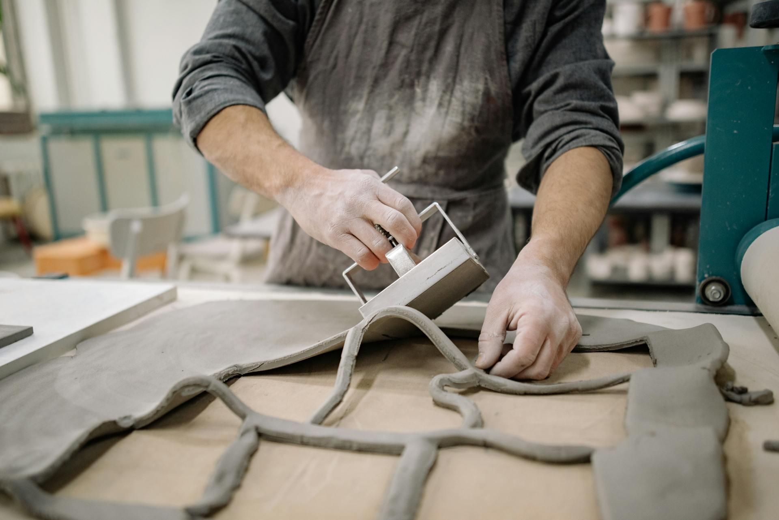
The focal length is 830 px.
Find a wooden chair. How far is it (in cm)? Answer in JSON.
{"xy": [147, 234], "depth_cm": 376.0}
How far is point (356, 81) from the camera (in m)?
1.94
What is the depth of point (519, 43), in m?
1.87
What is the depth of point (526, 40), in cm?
185.3
